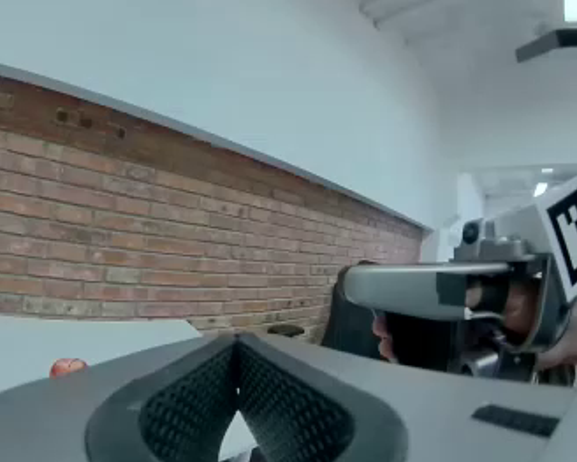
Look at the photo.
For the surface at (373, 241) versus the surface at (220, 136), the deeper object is the surface at (373, 241).
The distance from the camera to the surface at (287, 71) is 105.7 centimeters.
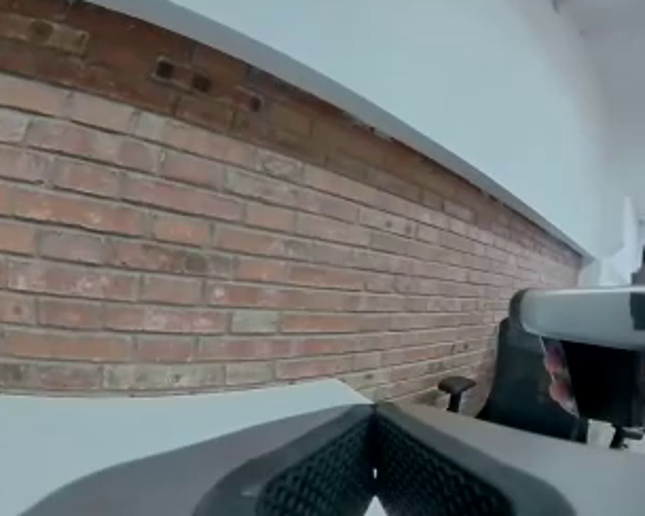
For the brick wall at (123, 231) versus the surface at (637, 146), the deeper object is the surface at (637, 146).
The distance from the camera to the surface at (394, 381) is 100.1 centimeters.
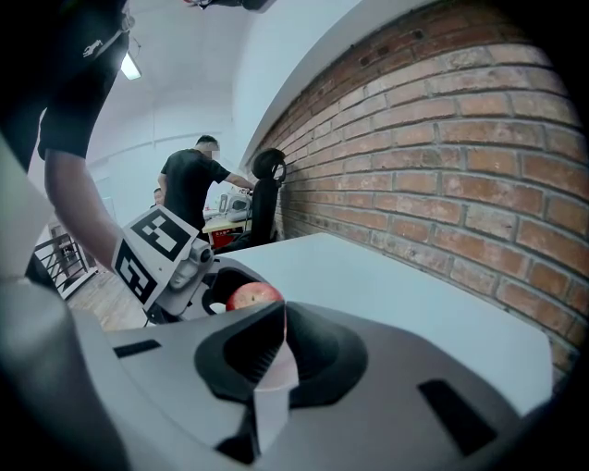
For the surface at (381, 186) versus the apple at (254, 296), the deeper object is the surface at (381, 186).
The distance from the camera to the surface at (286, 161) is 85.7 centimeters.
